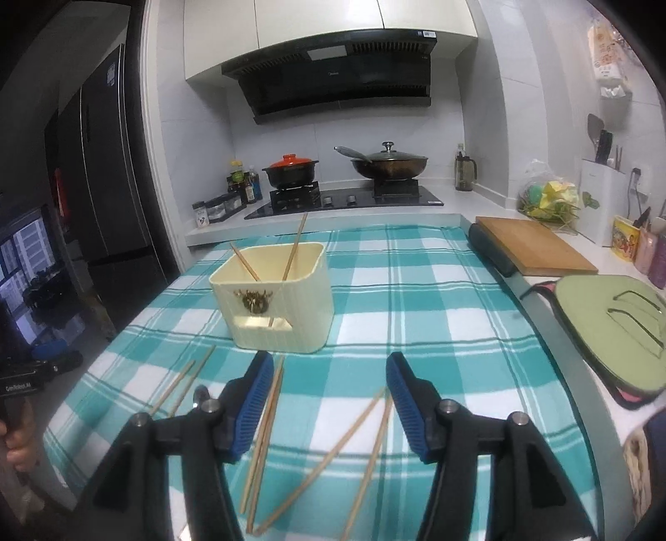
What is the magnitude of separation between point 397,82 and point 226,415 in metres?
1.284

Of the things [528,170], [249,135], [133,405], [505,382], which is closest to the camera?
[505,382]

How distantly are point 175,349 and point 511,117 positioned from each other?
1.165 meters

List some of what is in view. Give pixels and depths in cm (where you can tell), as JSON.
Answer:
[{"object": "wooden cutting board", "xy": [537, 246], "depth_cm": 40.6}, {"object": "green mat", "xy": [616, 329]}, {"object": "wok", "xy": [389, 165], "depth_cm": 84.3}, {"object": "red-lidded pot", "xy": [291, 171], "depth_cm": 96.8}, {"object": "cream utensil holder", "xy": [283, 300], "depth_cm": 32.4}]

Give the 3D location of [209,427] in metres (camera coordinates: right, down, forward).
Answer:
(-0.035, 0.042, 0.062)

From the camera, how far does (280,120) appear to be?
1.137 metres

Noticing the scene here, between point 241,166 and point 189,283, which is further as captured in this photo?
point 241,166

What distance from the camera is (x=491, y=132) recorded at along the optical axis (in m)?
0.720

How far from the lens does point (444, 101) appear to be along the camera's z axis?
0.942m

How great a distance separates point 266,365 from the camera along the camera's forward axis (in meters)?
0.105

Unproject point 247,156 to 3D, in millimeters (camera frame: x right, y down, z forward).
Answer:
(-459, -745, 1264)

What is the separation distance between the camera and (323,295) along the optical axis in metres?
0.374

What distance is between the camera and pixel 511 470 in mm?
44

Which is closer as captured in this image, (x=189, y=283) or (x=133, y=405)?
(x=133, y=405)

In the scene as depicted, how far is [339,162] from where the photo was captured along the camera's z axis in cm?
122.8

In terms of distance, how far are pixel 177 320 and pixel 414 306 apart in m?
0.487

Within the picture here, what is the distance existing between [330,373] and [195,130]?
1.179 meters

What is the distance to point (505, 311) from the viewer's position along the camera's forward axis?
378mm
